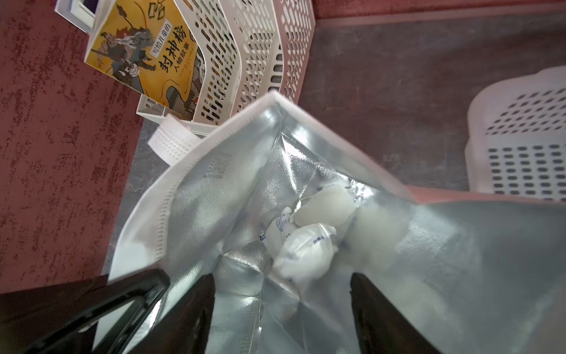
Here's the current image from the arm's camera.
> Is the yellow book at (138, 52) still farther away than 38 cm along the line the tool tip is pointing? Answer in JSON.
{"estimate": false}
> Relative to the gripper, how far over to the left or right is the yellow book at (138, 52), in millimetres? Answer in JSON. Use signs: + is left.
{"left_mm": 214}
